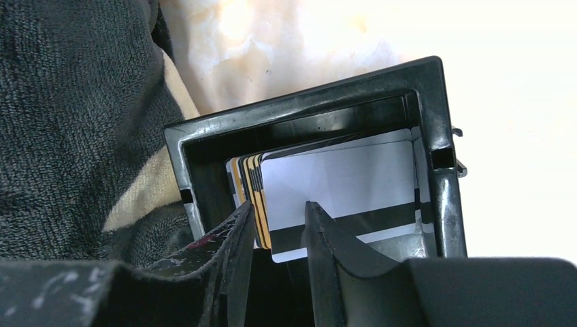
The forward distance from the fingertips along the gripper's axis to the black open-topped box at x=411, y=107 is 1 centimeter.
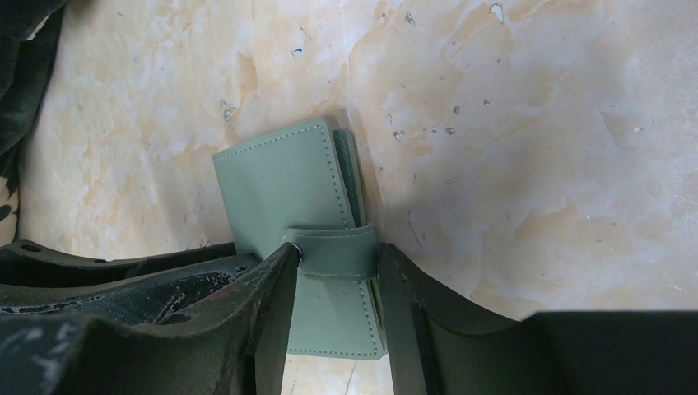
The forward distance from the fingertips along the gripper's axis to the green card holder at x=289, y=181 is 3 centimeters.
